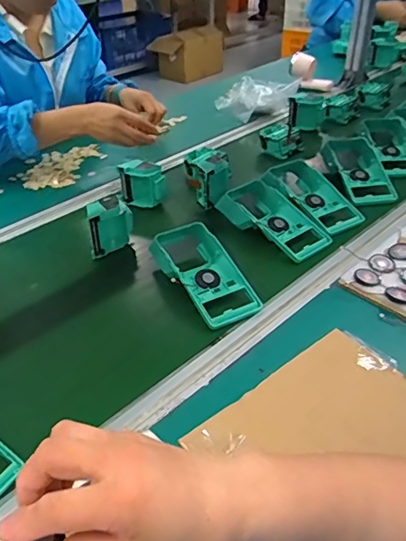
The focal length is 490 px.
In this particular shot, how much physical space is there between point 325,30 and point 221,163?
156.3 centimetres

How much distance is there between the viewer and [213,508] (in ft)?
0.890

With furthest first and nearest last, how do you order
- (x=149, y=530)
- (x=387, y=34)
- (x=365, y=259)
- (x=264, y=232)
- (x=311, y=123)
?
(x=387, y=34), (x=311, y=123), (x=264, y=232), (x=365, y=259), (x=149, y=530)

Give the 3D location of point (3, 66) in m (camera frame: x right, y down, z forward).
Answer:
(-0.417, -0.427, 1.017)

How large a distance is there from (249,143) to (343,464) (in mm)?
1053

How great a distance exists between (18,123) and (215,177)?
387mm

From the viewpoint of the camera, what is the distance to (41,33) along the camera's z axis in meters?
1.097

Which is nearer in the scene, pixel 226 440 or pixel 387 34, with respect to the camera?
pixel 226 440

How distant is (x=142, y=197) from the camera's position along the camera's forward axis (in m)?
0.894

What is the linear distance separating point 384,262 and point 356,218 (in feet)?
0.457

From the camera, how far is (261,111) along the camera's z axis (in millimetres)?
1295

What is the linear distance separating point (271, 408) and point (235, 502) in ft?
0.792

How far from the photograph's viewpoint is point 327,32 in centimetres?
214.4

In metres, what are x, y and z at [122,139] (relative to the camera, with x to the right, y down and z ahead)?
(-0.159, -0.255, 0.960)

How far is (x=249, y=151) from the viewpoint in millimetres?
1303

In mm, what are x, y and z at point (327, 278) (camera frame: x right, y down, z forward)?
(176, 11, 709)

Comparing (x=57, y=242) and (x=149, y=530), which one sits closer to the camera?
(x=149, y=530)

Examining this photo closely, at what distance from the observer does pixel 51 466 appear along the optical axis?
25.6cm

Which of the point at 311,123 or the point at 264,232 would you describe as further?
the point at 311,123

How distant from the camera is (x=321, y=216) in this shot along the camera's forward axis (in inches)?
33.53

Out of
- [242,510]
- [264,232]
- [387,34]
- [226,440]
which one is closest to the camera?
[242,510]

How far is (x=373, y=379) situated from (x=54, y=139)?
747 mm

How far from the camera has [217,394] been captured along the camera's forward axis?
543 mm
